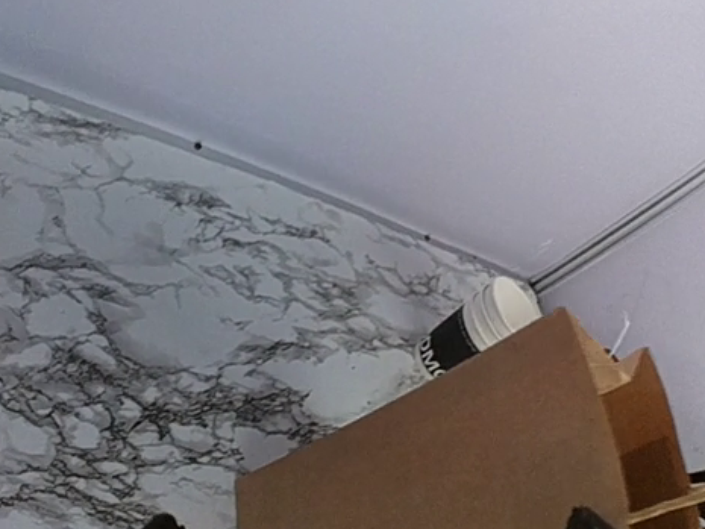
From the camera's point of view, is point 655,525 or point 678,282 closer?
point 655,525

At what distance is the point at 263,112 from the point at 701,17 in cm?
61.2

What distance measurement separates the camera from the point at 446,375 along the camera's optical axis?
0.252m

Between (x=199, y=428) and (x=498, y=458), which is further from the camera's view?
(x=199, y=428)

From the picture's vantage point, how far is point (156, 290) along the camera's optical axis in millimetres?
444

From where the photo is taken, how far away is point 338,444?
0.302 metres

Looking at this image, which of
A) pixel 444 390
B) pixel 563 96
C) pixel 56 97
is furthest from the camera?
pixel 563 96

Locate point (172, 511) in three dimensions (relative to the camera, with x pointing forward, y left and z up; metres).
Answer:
(0.342, 0.138, -0.186)

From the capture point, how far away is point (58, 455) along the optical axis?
1.015 feet

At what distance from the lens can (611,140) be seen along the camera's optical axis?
727 mm

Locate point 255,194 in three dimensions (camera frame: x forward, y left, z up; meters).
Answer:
(0.604, 0.116, 0.084)

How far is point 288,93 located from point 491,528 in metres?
0.514

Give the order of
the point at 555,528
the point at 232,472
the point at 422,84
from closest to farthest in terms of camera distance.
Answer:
1. the point at 555,528
2. the point at 232,472
3. the point at 422,84

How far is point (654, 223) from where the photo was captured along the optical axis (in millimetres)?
892

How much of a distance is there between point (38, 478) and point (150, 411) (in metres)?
0.109

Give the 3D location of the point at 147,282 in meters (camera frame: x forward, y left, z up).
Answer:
(0.441, 0.186, -0.016)

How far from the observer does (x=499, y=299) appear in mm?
549

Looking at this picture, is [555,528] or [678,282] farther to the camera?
[678,282]

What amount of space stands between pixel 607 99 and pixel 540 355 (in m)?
0.599

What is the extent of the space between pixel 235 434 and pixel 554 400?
30.1 centimetres

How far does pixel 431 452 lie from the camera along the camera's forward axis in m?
0.238

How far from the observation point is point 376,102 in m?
0.610

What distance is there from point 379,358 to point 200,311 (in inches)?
8.84
